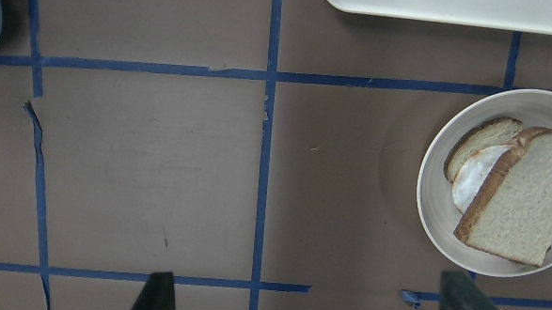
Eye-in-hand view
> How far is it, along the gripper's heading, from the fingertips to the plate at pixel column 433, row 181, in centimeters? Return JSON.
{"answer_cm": 29.3}
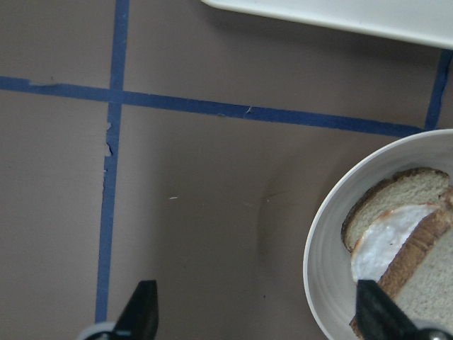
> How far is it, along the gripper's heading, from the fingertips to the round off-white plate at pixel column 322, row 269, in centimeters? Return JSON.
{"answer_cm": 9.4}
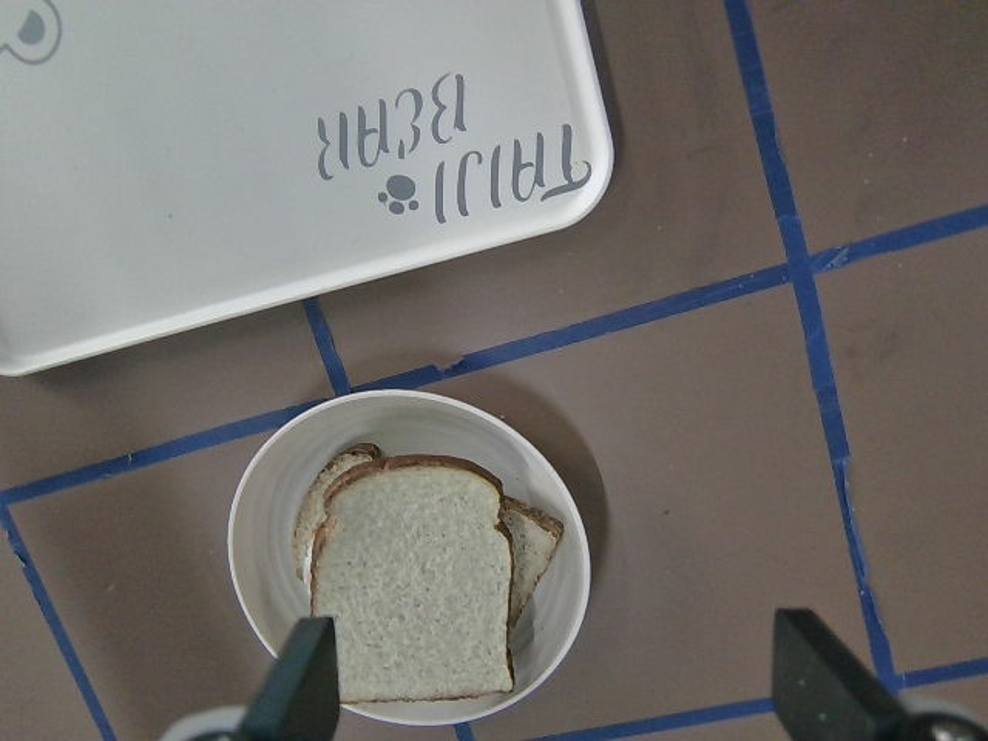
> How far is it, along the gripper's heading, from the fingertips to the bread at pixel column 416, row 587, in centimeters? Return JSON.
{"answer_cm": 20.4}
